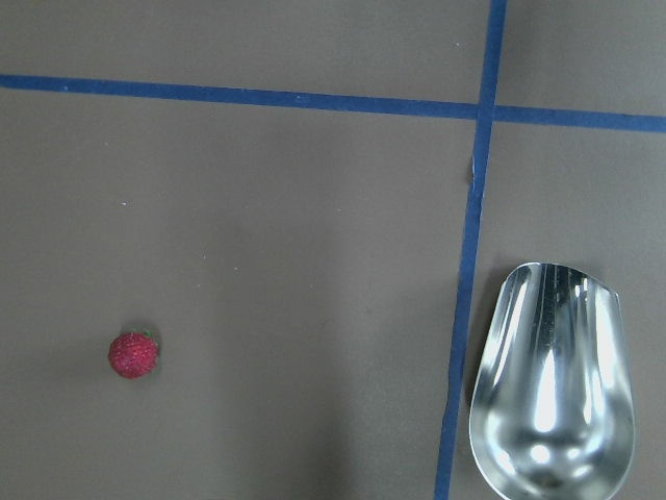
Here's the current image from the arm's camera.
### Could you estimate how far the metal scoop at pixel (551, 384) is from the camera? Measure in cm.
31.7

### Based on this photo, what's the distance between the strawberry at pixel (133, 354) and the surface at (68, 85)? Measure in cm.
19.5

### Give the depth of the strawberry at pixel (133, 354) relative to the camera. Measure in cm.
32.9

